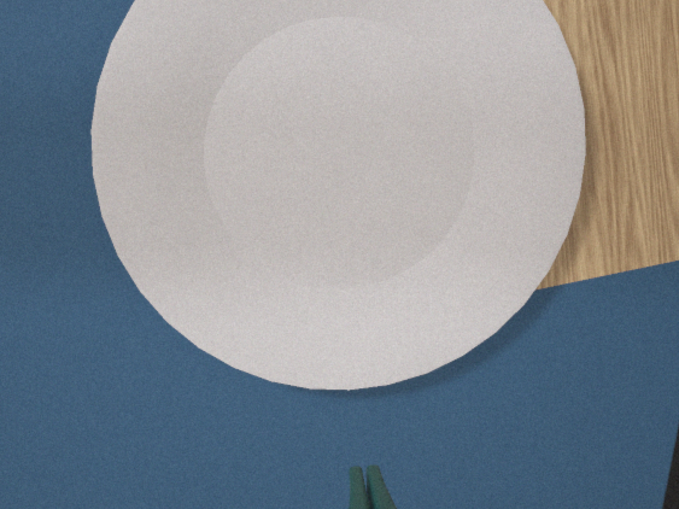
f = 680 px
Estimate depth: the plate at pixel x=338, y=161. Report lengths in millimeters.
346 mm
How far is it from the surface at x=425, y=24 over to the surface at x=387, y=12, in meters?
0.019 m
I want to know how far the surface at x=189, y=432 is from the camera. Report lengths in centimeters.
38.4 cm
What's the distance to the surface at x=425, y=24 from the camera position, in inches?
13.0 in
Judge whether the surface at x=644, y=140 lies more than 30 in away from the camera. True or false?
false
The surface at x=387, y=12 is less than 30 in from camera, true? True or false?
true
